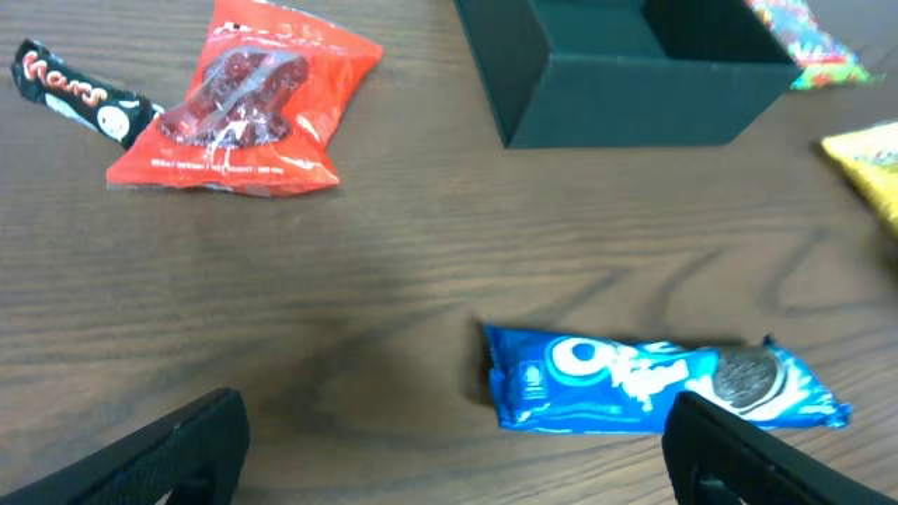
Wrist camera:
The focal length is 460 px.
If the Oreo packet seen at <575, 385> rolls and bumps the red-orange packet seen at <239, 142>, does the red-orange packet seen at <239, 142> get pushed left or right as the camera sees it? left
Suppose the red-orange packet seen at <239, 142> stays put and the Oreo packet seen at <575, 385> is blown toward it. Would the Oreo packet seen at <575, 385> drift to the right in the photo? no
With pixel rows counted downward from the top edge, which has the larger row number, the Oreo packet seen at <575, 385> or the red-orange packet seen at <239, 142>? the Oreo packet
